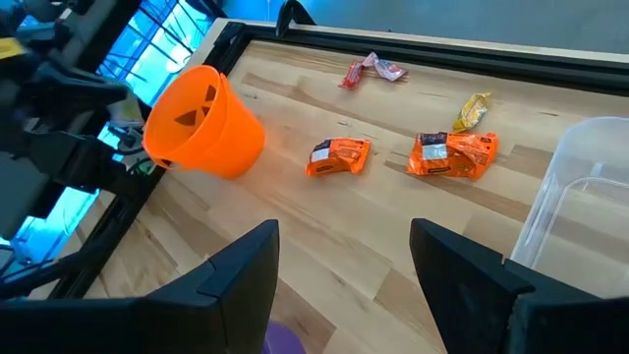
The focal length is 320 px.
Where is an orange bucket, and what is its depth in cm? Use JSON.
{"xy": [203, 132], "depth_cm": 39.6}
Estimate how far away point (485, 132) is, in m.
0.330
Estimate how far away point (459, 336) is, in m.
0.078
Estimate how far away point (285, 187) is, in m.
0.439
